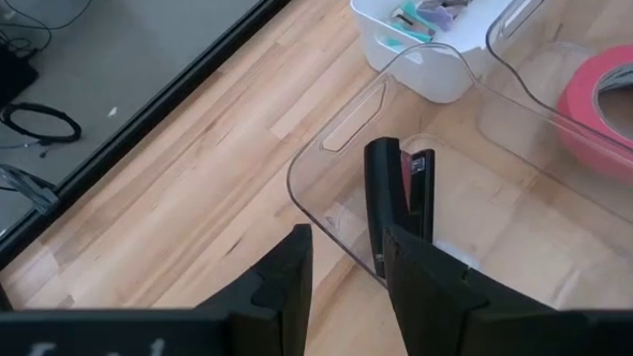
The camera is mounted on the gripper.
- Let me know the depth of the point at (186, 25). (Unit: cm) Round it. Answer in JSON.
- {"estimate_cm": 203}
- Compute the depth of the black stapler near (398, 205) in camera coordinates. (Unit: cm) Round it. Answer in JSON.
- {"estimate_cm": 28}
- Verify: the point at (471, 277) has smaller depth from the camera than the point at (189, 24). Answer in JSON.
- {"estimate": true}
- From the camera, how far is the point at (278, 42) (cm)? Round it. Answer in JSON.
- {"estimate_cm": 47}
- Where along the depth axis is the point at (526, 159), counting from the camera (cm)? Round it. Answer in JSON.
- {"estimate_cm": 32}
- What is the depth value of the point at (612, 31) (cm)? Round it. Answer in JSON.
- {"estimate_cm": 36}
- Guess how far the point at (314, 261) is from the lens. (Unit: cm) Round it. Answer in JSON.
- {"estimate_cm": 33}
